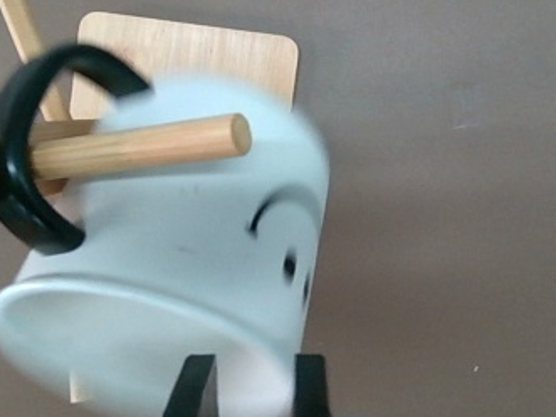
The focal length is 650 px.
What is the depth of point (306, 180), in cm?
23.2
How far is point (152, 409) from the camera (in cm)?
21.8
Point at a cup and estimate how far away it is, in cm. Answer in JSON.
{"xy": [183, 261], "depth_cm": 18.0}
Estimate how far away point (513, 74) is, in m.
0.47
